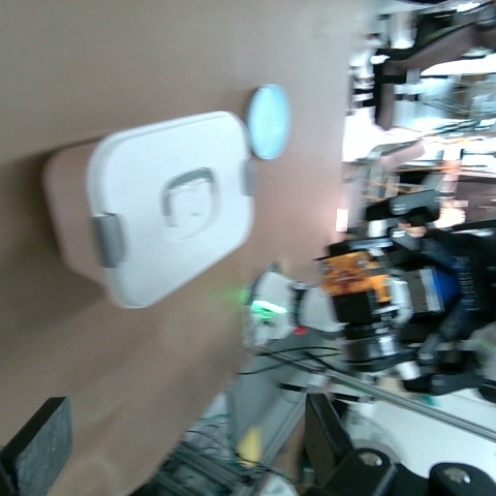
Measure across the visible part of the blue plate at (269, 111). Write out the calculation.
Physical size ~ 17.8 cm
Edges: (268, 85), (268, 158)
Apparent size = 158 - 85 = 73 px
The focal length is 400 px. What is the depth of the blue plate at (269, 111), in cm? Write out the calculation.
Depth = focal length * physical size / apparent size = 400 * 17.8 / 73 = 97.5 cm
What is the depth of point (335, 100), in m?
1.40
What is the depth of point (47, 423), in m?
0.13
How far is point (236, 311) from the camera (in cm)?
110.2
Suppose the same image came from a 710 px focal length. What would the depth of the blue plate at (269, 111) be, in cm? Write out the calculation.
Depth = focal length * physical size / apparent size = 710 * 17.8 / 73 = 173.1 cm
